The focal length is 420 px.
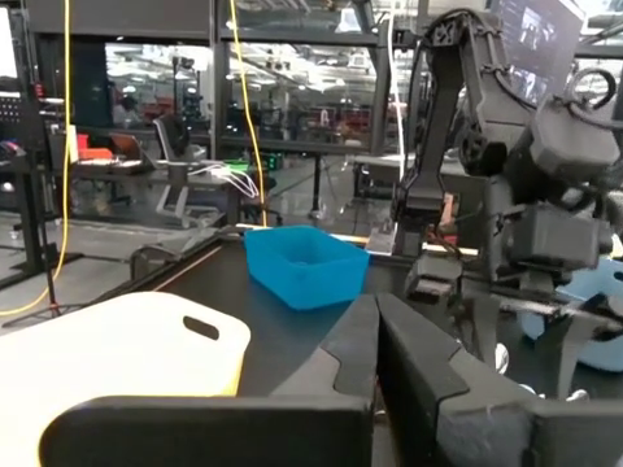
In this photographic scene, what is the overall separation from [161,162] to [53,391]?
2207 millimetres

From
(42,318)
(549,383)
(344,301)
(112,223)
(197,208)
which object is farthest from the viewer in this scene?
(112,223)

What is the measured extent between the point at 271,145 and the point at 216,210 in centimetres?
73.4

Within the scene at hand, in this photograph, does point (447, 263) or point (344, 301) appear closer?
point (447, 263)

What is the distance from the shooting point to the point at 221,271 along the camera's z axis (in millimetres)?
677

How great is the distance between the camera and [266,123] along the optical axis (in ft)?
11.800

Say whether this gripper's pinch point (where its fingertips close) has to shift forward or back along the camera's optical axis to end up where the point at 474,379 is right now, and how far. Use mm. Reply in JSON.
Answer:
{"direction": "back", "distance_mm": 47}

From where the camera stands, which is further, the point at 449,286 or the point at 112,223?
the point at 112,223

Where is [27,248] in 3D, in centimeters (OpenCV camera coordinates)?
(-183.6, 9.8, 280.4)

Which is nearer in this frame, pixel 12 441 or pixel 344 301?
pixel 12 441

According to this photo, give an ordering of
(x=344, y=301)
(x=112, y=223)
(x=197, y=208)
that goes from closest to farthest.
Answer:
(x=344, y=301) → (x=197, y=208) → (x=112, y=223)

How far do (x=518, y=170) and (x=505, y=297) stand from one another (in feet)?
0.347

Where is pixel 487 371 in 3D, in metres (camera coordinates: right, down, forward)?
(0.028, 0.022, 0.064)

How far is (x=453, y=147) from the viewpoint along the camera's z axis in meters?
0.658

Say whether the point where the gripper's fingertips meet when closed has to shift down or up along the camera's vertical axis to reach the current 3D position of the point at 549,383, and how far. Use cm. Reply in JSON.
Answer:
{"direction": "down", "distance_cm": 9.5}

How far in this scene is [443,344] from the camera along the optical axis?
0.074 meters

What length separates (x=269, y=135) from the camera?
3611mm

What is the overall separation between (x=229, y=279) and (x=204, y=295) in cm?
6.3

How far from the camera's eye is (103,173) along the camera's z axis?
2242 millimetres

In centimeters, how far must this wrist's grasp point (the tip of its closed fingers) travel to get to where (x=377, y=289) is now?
53.3

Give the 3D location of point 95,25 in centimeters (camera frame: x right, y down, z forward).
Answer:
(-169.4, -163.7, 338.5)

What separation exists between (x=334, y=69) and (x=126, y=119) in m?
1.816

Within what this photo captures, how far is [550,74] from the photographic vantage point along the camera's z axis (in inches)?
44.84

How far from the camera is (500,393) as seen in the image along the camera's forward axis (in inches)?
2.24

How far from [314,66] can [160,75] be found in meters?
1.282

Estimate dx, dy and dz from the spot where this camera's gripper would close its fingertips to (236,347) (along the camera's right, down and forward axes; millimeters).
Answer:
(-73, 67, 216)

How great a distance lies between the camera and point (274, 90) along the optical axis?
3.534 m
